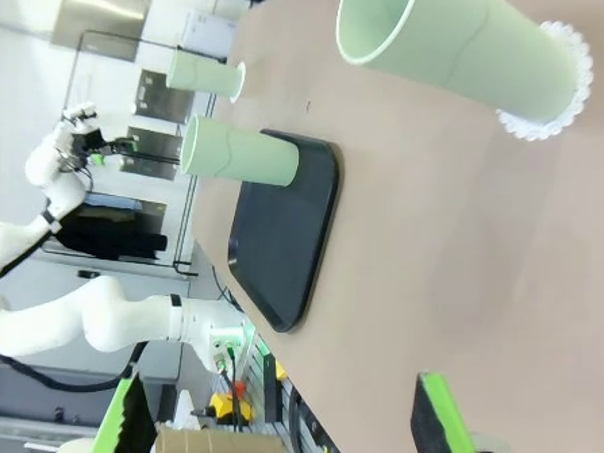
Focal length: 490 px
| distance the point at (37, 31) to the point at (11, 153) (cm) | 112.4 |
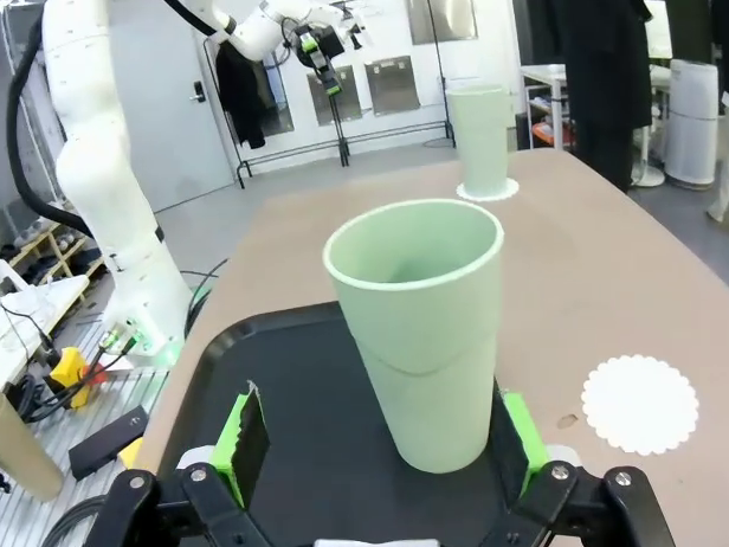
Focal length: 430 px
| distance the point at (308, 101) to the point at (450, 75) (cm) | 133.6 |
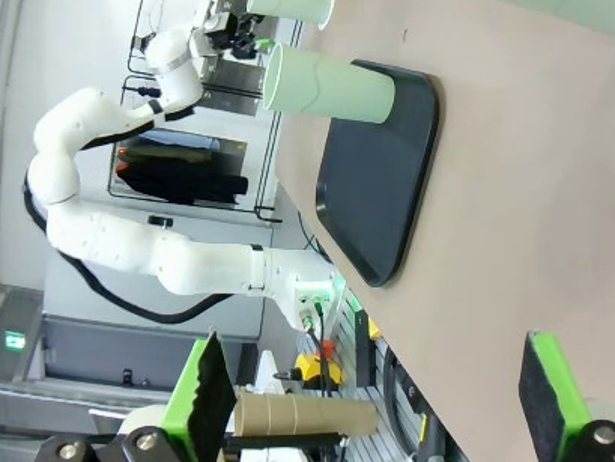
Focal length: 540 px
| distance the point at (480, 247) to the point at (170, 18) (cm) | 417.1 |
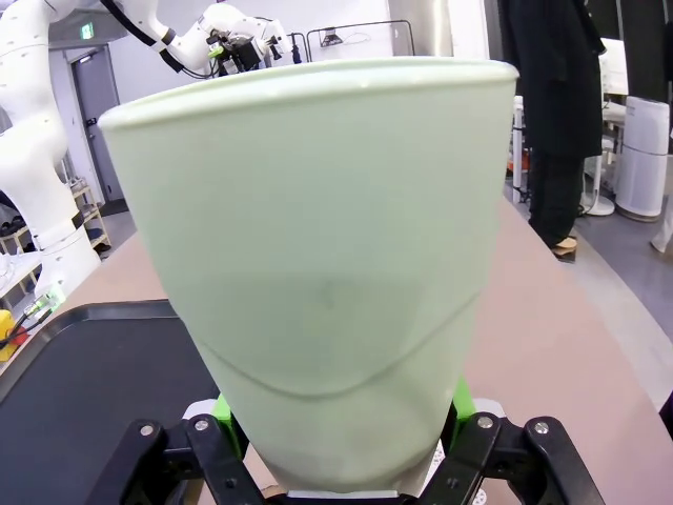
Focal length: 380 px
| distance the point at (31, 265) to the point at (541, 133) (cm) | 214.6 |
